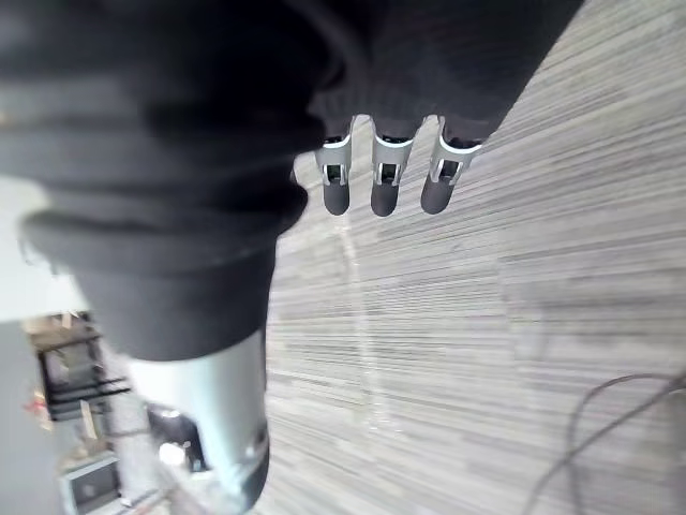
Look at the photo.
3D distance between point column 252, row 486 and point column 163, row 406: 3.8 centimeters
true distance point column 24, row 28 to point column 405, row 91: 6.2 centimeters
camera distance point column 405, row 91 minus point column 24, row 28: 3.3 centimeters
distance camera to point column 197, row 196: 5.3 centimeters
more distant of point column 358, row 292 / point column 163, row 406: point column 358, row 292
point column 217, row 415 distance from lens: 7.4 centimeters
point column 252, row 486 z-depth: 9.4 centimeters
